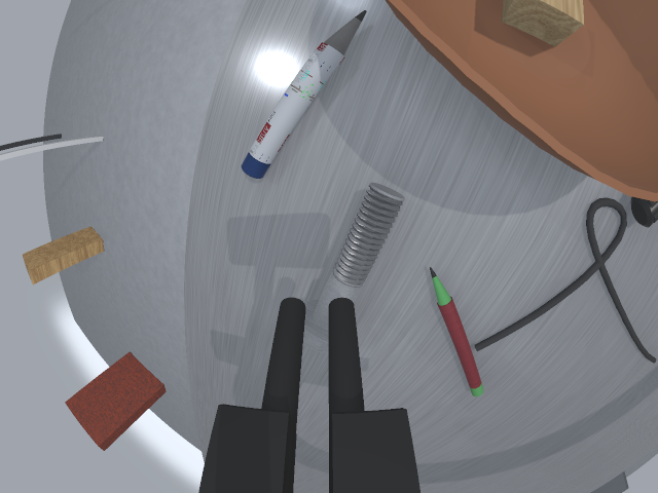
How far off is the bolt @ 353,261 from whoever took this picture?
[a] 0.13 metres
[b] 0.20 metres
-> a
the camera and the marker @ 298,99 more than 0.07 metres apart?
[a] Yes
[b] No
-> a
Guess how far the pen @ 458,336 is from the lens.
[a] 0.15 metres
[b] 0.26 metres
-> a
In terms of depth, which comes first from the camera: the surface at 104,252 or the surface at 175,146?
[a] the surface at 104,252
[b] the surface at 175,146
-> b
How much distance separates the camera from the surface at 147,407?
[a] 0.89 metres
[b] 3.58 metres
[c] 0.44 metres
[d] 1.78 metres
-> d
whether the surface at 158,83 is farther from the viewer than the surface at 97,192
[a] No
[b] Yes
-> a
